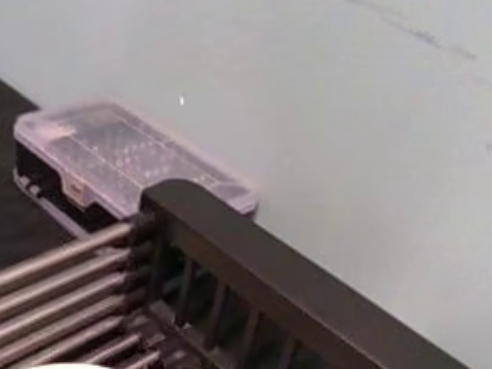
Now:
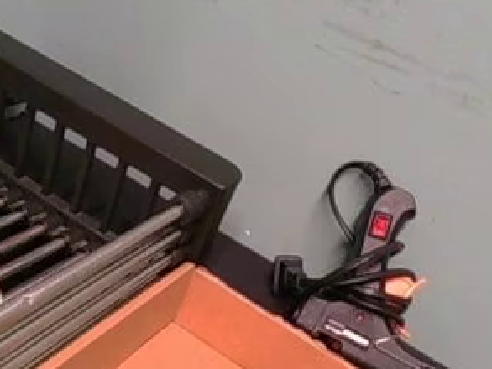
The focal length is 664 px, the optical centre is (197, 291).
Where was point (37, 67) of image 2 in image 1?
[267, 262]
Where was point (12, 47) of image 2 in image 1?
[236, 229]
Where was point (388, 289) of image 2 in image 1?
out of view
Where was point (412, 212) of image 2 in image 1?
out of view
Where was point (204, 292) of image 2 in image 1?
out of view
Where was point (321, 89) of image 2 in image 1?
out of view
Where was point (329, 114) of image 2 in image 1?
out of view
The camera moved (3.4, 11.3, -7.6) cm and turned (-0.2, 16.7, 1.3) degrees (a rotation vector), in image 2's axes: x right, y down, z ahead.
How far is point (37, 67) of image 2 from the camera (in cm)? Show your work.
Match in image 1: (267, 262)
Lens distortion: small
Without the rotation = (267, 262) rotated by (0.2, -16.7, -1.3) degrees = (71, 260)
Disparity in y = 260 - 67 = 193 px
Pixels from centre = 260 - 291 = -31 px
Depth = (focal length * move down - pixels from centre * move ahead) / disparity = (664 * 11.3 - (-31) * (-7.6)) / 193 = (7503.2 - 235.6) / 193 = 7267.6 / 193 = 37.7 cm
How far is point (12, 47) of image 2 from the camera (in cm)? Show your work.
Match in image 1: (236, 229)
Lens distortion: small
Without the rotation = (236, 229) rotated by (0.2, -16.7, -1.3) degrees = (38, 226)
Disparity in y = 226 - 47 = 179 px
Pixels from centre = 226 - 291 = -65 px
Depth = (focal length * move down - pixels from centre * move ahead) / disparity = (664 * 11.3 - (-65) * (-7.6)) / 179 = (7503.2 - 494) / 179 = 7009.2 / 179 = 39.2 cm
